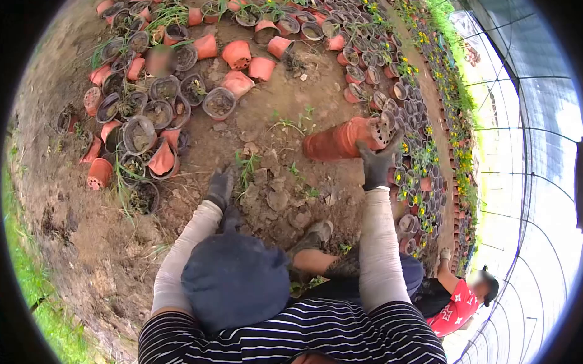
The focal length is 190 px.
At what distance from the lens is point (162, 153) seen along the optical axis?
0.39 metres

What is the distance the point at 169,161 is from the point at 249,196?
254 mm

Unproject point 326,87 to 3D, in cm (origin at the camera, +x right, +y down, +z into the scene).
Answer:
(14.6, -39.5, 72.5)

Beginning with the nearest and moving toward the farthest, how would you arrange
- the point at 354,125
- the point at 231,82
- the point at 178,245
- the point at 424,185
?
the point at 178,245 < the point at 354,125 < the point at 231,82 < the point at 424,185

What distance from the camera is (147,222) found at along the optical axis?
0.48 metres

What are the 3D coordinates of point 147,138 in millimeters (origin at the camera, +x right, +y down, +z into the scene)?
(-364, -111, 376)

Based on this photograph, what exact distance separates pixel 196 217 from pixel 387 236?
401 mm

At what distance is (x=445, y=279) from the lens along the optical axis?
776mm

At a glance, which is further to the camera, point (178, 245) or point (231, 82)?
point (231, 82)

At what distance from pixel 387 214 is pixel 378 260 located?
0.10 metres

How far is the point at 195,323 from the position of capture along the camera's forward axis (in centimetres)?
16.0

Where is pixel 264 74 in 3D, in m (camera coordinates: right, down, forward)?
(-0.089, -0.354, 0.555)

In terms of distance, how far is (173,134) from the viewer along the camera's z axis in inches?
17.24

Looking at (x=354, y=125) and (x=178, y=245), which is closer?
(x=178, y=245)

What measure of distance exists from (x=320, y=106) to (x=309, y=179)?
0.30 metres

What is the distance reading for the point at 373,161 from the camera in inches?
15.36

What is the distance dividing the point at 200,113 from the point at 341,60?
0.65m

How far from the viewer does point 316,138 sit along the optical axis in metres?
0.58

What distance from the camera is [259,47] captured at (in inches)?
23.86

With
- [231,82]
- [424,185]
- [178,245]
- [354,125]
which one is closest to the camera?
[178,245]

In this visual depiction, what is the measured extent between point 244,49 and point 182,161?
40.1 cm

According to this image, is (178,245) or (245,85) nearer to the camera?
(178,245)

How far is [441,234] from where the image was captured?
4.227ft
